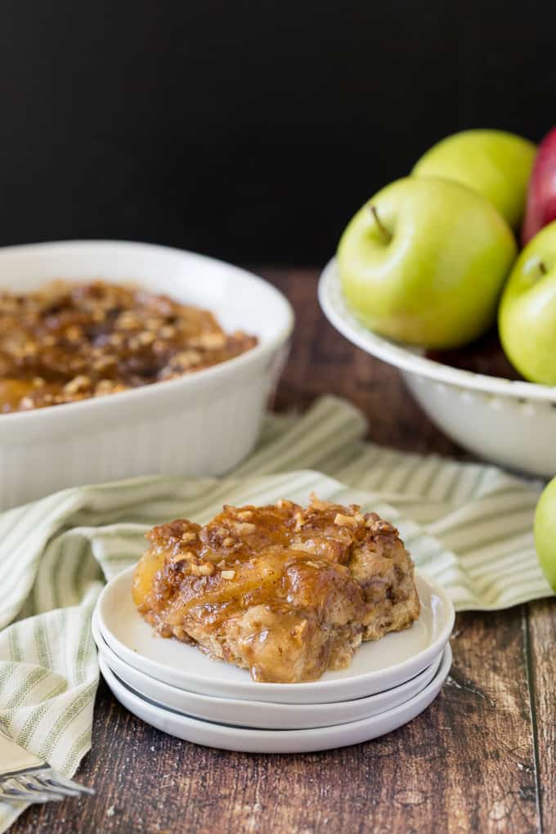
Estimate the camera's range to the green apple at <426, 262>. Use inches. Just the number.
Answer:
33.3
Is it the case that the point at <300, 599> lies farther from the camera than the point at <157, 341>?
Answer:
no
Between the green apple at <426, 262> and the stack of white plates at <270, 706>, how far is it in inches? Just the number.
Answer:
11.2
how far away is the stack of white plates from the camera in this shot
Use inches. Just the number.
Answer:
25.3
